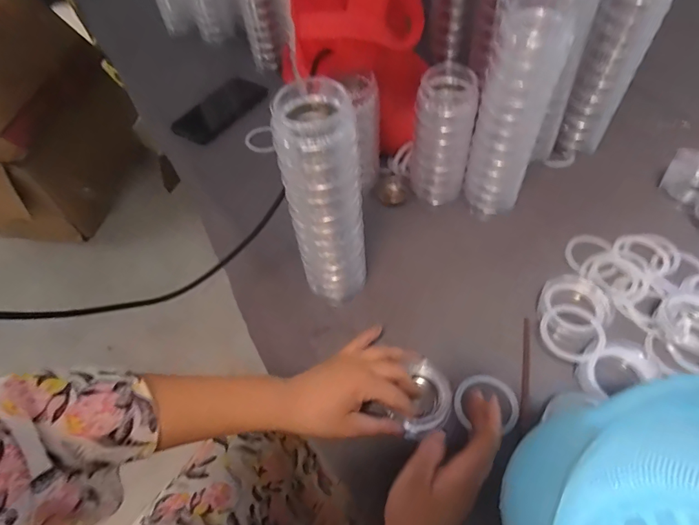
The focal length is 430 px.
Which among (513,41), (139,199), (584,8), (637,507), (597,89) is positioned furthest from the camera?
(139,199)

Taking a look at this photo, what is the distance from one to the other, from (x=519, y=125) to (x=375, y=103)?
0.16 m

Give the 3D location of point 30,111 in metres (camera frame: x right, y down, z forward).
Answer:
(-0.912, -0.432, 1.232)

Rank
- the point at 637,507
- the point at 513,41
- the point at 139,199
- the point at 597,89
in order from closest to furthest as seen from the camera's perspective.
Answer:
the point at 637,507, the point at 513,41, the point at 597,89, the point at 139,199

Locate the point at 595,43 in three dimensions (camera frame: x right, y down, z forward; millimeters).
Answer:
(293, -260, 512)

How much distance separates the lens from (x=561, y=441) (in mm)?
259

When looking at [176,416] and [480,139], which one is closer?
[176,416]

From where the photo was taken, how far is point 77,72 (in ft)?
4.27

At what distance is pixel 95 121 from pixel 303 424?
1.45 meters

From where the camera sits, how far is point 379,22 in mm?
462

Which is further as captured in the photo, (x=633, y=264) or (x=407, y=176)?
(x=407, y=176)

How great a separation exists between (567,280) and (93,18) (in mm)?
1361

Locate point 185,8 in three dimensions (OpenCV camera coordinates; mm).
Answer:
(-345, -536, 907)

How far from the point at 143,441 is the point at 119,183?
4.780 ft

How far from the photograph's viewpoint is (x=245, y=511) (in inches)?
19.72

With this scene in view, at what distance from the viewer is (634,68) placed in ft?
1.73

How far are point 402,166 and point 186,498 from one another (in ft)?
1.59

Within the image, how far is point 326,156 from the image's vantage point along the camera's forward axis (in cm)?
33.0

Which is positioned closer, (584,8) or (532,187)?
(584,8)

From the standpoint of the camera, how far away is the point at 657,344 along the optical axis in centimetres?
44.9

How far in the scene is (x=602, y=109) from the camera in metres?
0.57

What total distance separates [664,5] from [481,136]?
0.24 metres

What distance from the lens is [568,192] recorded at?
0.59 metres
